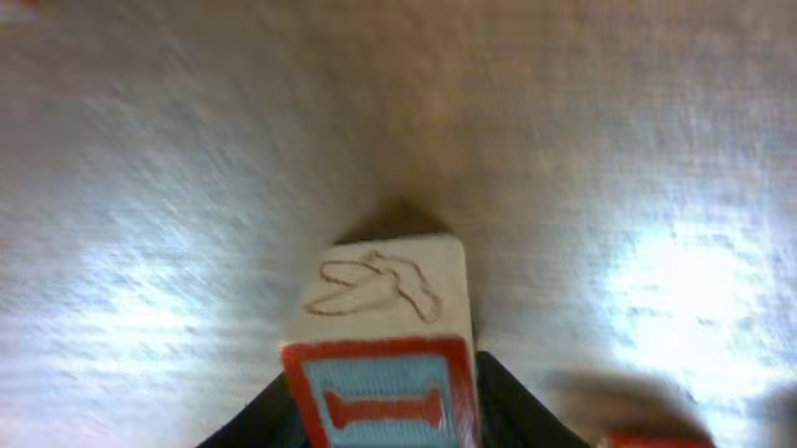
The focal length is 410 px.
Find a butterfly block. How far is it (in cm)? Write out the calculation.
Position in the image: (377, 344)
Edge pixels: (280, 353), (470, 339)
Span in pixels = sqrt((470 - 280)^2 + (353 - 339)^2) = 191 px
Real span: about 3.0 cm
Distance from the camera = focal length * real span / span in pixels = 410 * 3.0 / 191 = 6.4 cm
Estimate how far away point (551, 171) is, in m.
0.08
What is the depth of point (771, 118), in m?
0.07
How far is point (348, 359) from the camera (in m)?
0.06
